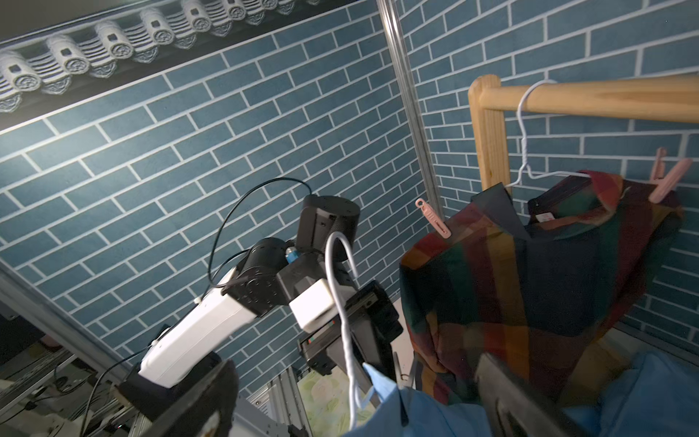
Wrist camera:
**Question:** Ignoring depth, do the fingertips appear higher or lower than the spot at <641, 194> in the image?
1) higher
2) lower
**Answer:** 2

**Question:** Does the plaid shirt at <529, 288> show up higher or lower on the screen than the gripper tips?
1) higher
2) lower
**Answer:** 1

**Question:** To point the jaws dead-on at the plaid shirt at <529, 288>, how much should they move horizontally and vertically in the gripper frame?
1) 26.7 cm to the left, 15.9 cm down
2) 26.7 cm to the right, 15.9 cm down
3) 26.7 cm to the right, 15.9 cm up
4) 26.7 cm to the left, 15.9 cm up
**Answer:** 2

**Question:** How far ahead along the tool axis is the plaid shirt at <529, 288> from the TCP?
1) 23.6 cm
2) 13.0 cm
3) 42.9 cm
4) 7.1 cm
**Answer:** 1

